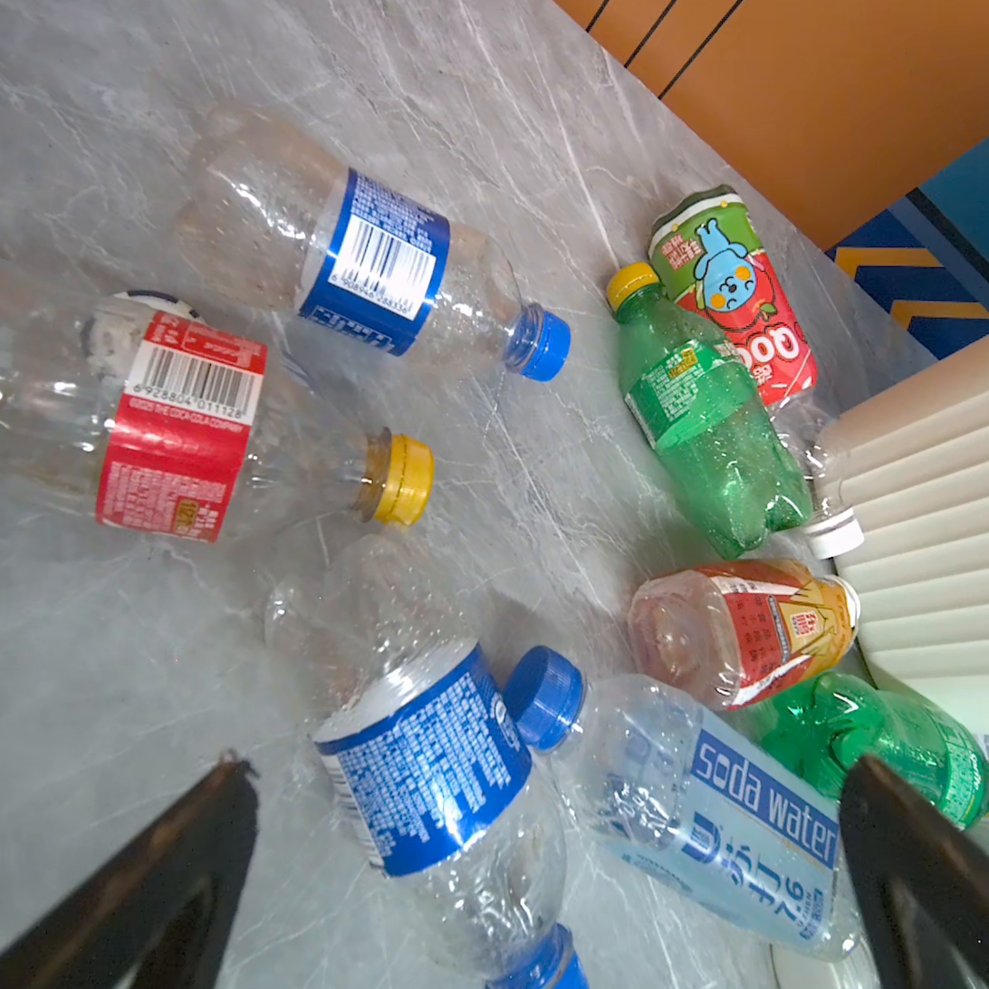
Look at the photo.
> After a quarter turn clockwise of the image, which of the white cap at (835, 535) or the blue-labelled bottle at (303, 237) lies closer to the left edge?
the white cap
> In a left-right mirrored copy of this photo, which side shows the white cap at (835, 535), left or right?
left
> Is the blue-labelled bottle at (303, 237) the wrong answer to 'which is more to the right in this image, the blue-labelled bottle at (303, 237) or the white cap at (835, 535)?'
yes
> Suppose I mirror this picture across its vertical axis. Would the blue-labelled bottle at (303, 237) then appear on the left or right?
right
